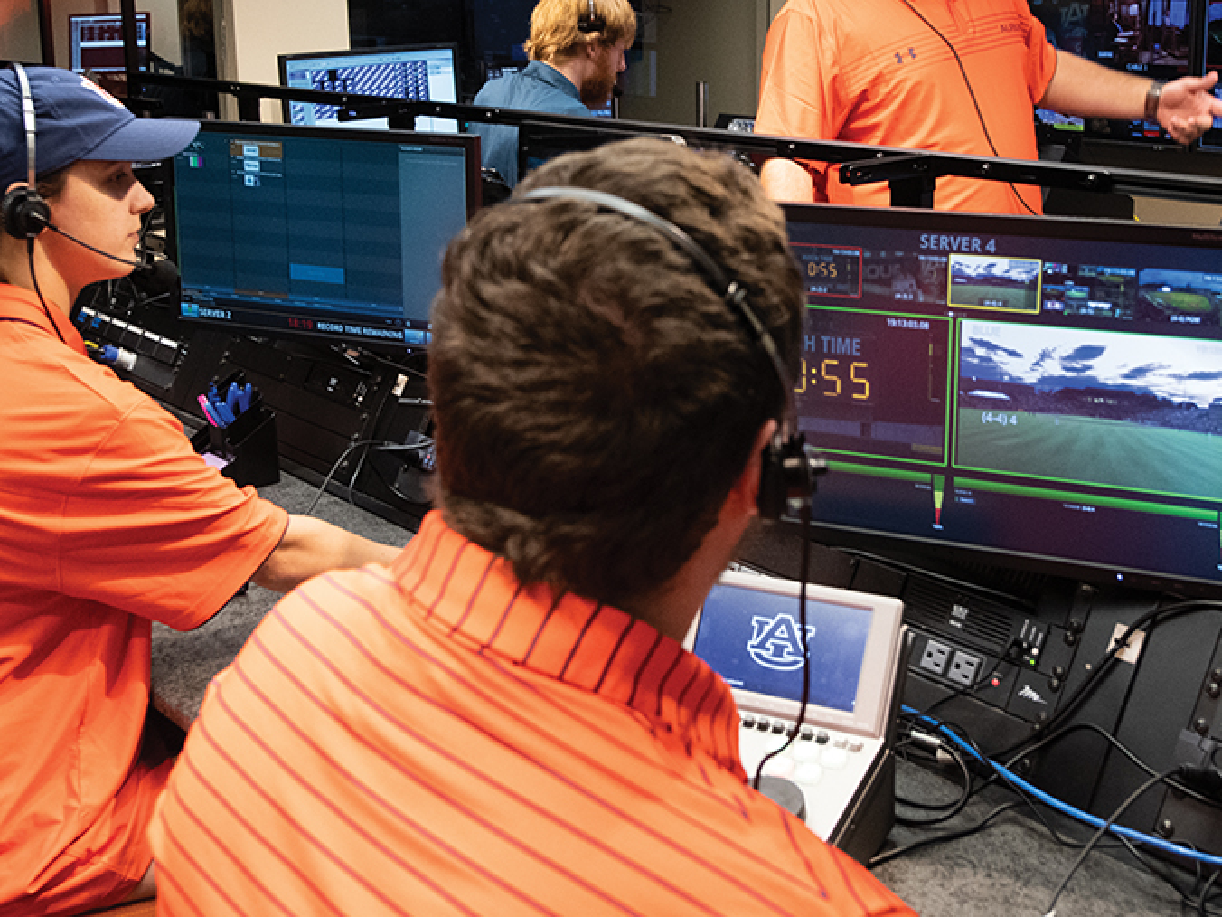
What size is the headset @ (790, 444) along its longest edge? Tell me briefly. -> Roughly 0.7 feet.
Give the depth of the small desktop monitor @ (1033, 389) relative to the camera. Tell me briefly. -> Approximately 4.9 feet.
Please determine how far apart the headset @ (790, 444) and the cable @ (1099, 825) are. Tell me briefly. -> I get 1.9 feet.
